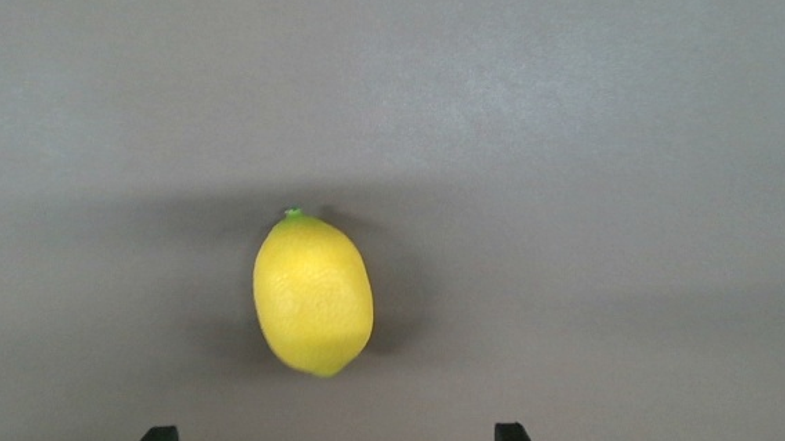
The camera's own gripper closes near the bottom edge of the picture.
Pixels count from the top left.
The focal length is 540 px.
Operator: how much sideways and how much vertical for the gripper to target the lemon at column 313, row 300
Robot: 1.8 cm to the left / 1.6 cm up.
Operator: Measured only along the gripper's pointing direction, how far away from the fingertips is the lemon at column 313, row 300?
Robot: Approximately 10.4 cm.
